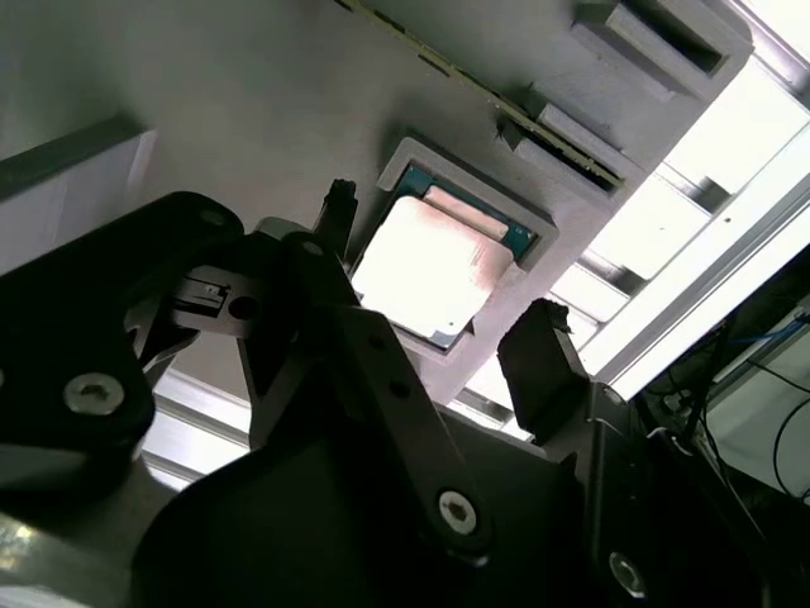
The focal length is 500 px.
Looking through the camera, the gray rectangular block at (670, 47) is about 12 centimetres away.
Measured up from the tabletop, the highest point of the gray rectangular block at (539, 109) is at 3 centimetres.
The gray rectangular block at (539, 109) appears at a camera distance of 15 centimetres.
